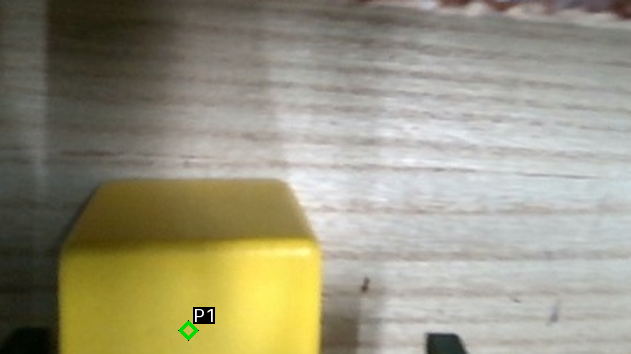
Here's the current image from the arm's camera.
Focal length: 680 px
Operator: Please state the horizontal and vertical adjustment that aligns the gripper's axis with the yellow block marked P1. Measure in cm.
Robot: Left by 1 cm, up by 2 cm.
